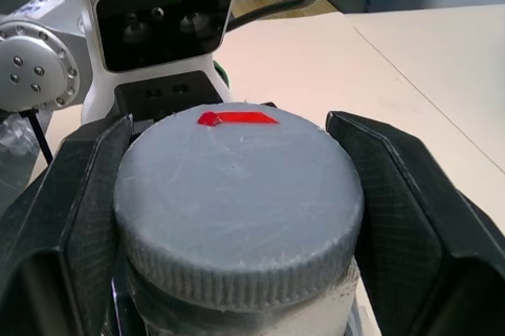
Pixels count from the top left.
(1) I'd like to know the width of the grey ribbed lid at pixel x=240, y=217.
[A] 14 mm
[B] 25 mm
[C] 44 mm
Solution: [C] 44 mm
